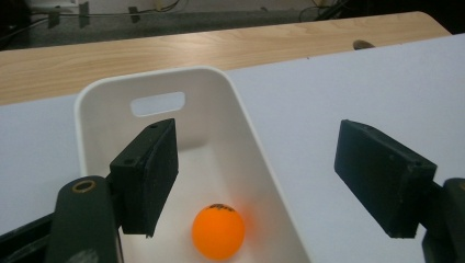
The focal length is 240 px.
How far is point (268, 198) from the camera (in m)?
0.147
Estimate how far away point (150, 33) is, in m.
1.462
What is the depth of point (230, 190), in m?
0.219
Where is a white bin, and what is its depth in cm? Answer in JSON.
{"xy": [258, 145], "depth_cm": 14.5}
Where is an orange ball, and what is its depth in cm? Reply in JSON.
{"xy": [218, 231], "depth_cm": 18.6}
